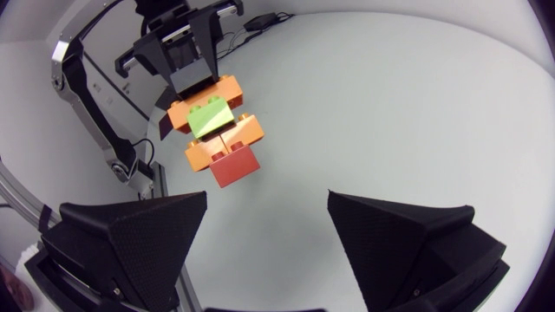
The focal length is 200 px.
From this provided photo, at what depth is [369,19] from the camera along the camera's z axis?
486 mm

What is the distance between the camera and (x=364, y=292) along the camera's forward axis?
0.064 metres

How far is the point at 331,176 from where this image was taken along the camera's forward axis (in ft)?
0.857

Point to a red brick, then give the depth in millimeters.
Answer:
(234,166), 134 millimeters

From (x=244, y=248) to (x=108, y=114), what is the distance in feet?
9.967

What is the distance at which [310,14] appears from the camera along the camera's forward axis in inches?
30.44

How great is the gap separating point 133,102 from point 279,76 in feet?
8.939

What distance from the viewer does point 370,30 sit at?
0.440 meters

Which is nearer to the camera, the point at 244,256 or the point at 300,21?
the point at 244,256

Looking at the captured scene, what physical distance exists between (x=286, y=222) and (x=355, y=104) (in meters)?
0.225

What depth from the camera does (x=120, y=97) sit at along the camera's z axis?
2.168 m

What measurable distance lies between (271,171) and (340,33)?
48.0 cm

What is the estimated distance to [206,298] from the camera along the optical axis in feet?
0.746

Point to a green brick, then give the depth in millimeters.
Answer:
[211,115], 134 millimeters

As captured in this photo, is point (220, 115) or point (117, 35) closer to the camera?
point (220, 115)

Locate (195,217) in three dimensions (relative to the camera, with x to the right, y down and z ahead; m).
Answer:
(-0.039, 0.038, 0.094)

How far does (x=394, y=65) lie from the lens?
0.319m

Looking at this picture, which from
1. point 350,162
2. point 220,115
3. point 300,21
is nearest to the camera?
point 220,115

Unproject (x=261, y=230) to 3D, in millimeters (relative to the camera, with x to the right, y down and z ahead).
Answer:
(-12, 120, 265)
